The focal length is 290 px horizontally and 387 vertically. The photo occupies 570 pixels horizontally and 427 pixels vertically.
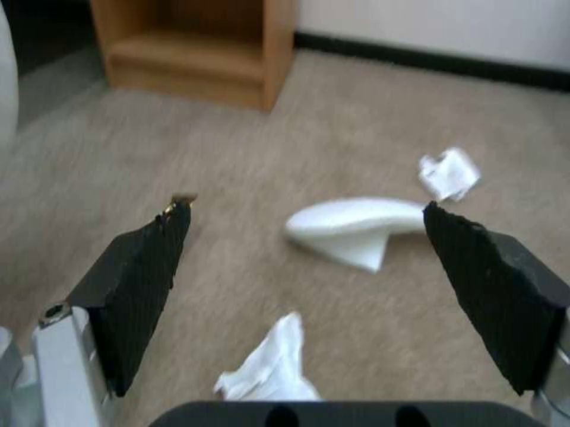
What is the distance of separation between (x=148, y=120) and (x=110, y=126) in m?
0.075

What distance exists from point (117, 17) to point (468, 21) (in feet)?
3.085

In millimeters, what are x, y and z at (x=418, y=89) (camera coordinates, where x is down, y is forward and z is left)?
(-261, 789, -361)

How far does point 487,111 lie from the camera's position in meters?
0.729

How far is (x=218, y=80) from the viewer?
2.131 feet

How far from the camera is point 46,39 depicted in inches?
34.23

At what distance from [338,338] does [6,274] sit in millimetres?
411

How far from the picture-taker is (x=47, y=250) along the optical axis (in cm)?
38.1

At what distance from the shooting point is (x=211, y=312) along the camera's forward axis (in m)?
0.344

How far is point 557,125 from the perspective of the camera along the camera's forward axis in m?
0.704

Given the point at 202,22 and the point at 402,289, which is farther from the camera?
the point at 202,22

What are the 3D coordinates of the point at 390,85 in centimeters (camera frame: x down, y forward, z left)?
(-27.2, 79.7, -28.9)

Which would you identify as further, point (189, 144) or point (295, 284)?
point (189, 144)

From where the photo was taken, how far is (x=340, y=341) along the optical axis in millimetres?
327

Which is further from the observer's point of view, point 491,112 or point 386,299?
point 491,112

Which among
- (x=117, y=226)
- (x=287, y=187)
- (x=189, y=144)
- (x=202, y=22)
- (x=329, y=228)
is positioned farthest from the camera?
(x=202, y=22)

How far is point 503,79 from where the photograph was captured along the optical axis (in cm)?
86.5

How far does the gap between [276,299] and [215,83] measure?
450mm

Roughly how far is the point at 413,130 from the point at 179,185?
506mm

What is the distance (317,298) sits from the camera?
36.2cm

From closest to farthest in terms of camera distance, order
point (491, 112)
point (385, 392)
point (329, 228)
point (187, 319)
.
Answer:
point (385, 392)
point (187, 319)
point (329, 228)
point (491, 112)

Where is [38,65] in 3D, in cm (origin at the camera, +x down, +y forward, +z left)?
(-29.9, 75.4, 65.6)

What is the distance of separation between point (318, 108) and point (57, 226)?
0.535 meters
